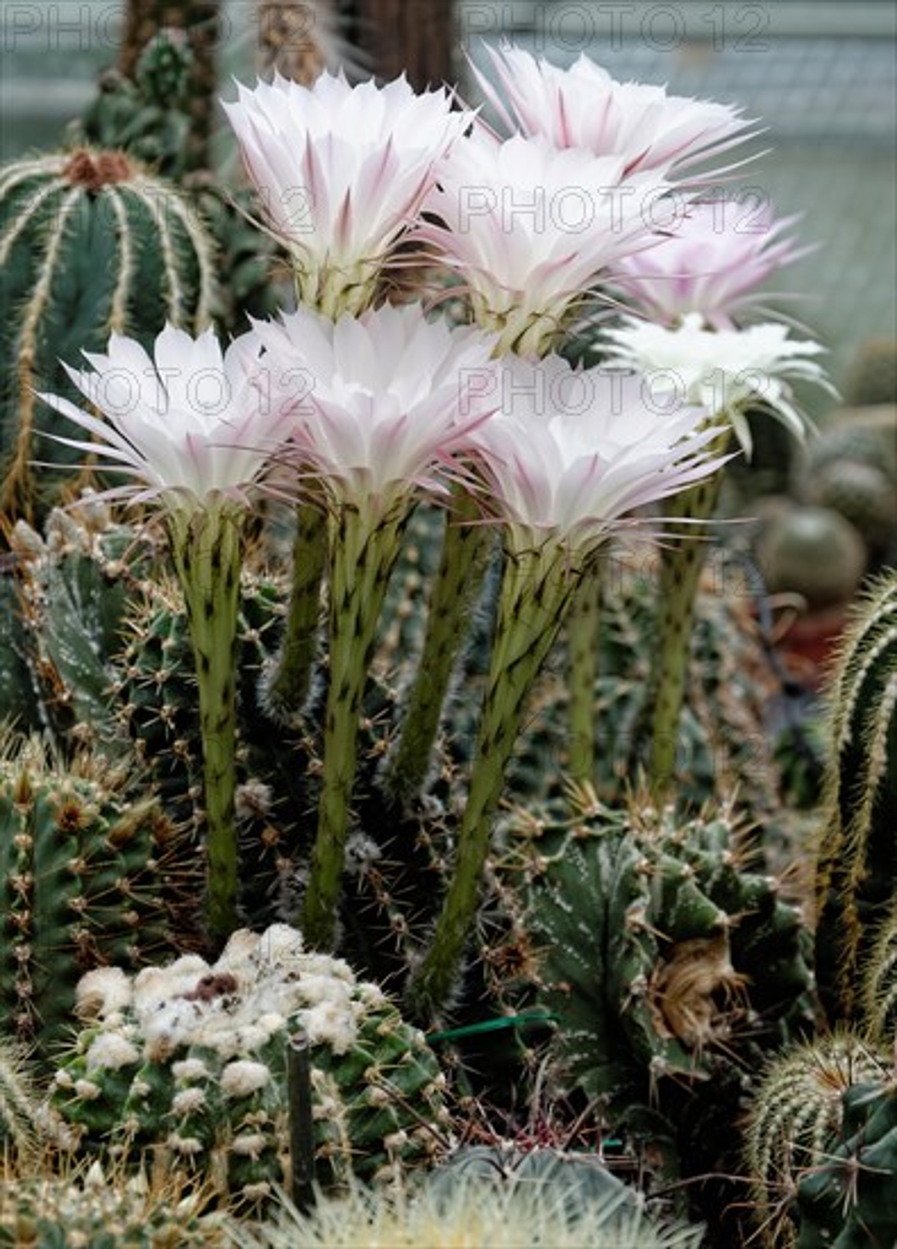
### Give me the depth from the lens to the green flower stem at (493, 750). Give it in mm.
Close to 936 mm.

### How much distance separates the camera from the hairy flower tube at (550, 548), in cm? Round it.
The camera is 91 cm from the hairy flower tube at (550, 548).

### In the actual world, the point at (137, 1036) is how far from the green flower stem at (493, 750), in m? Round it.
They're about 0.14 m apart.

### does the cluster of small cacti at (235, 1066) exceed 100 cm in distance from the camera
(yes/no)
no

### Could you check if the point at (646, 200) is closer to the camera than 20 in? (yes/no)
no

